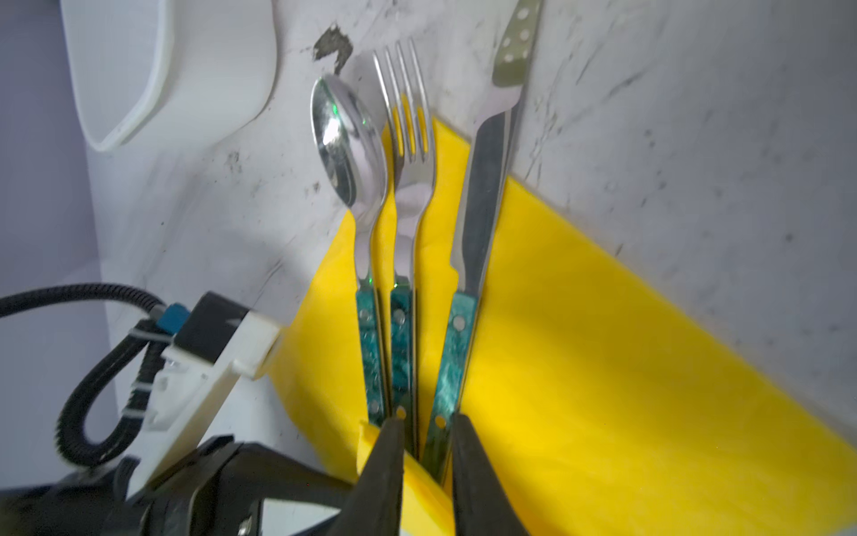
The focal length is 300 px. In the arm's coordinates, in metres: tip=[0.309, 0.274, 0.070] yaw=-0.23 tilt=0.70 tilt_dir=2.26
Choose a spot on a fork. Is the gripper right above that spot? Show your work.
Fork: pixel (415, 172)
Going straight down, the gripper lands at: (481, 372)
Error right in the picture ≈ -0.034 m
Error up in the picture ≈ 0.087 m
Picture right, in the arm's axes = (cos(yaw), sin(yaw)) = (cos(-0.23), sin(-0.23)) = (0.974, -0.228)
Picture up, in the arm's axes = (-sin(yaw), cos(yaw)) = (0.228, 0.974)
Move = error right · picture right + error up · picture up = -0.034 · (0.974, -0.228) + 0.087 · (0.228, 0.974) = (-0.013, 0.092) m
Goal = tip + move = (0.309, 0.274) + (-0.013, 0.092) = (0.296, 0.366) m
Length of the move = √((-0.013)² + 0.092²) = 0.093 m
Lined up (within 0.02 m)? 0.093 ≥ 0.02, so no
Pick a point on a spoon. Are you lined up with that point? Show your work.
Spoon: pixel (343, 129)
Going straight down, the gripper lands at: (481, 372)
Error right in the picture ≈ -0.058 m
Error up in the picture ≈ 0.103 m
Picture right, in the arm's axes = (cos(yaw), sin(yaw)) = (cos(-0.23), sin(-0.23)) = (0.974, -0.228)
Picture up, in the arm's axes = (-sin(yaw), cos(yaw)) = (0.228, 0.974)
Move = error right · picture right + error up · picture up = -0.058 · (0.974, -0.228) + 0.103 · (0.228, 0.974) = (-0.033, 0.114) m
Goal = tip + move = (0.309, 0.274) + (-0.033, 0.114) = (0.276, 0.388) m
Length of the move = √((-0.033)² + 0.114²) = 0.119 m
Lined up (within 0.02 m)? 0.119 ≥ 0.02, so no
